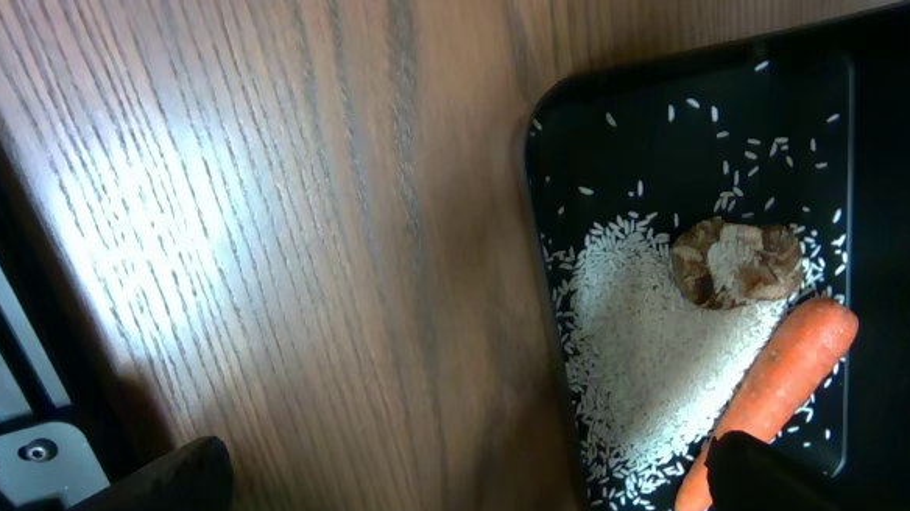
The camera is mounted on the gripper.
1. Is the gripper more to the left than the carrot is? Reply YES or NO.
YES
2. Going 60 millimetres along the direction the fingers point: short of the carrot still? Reply YES or NO.
YES
